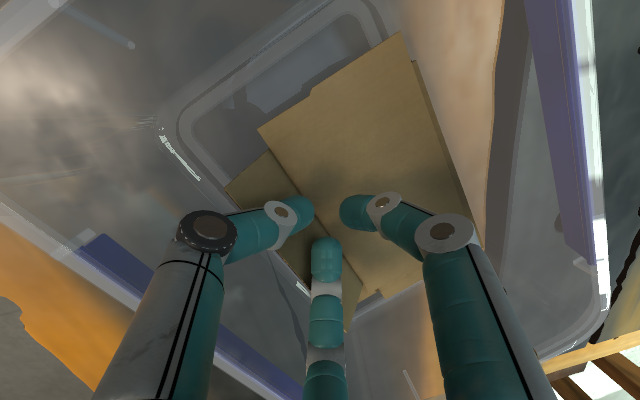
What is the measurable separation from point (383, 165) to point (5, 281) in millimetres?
251

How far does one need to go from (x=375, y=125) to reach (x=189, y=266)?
0.115 meters

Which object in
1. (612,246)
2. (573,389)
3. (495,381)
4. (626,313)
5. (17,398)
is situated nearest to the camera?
(495,381)

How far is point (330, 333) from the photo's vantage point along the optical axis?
0.380 ft

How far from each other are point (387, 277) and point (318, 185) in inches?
3.68

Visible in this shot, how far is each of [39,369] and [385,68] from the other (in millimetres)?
1864

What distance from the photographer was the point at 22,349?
105.9cm

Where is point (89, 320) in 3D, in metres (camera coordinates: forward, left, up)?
(0.175, 0.167, -0.087)

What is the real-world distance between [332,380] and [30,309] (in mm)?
213

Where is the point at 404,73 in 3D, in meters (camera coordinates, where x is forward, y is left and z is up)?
(0.128, -0.045, 0.067)

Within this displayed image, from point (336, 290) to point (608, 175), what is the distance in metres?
0.242

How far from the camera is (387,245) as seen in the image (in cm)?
17.2

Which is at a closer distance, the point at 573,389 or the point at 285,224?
the point at 285,224

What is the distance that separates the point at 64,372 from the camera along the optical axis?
1144mm

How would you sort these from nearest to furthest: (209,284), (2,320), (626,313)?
(209,284) < (626,313) < (2,320)

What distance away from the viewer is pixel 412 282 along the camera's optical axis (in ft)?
0.637

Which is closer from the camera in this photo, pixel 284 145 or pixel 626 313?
pixel 284 145

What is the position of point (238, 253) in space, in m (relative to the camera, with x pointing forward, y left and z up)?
(0.085, 0.029, -0.019)

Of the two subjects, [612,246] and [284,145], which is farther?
[612,246]

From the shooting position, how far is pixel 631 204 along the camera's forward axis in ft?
0.692

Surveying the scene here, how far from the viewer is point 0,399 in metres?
1.150

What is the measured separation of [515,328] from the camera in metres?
0.049

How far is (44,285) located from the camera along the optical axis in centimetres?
16.0
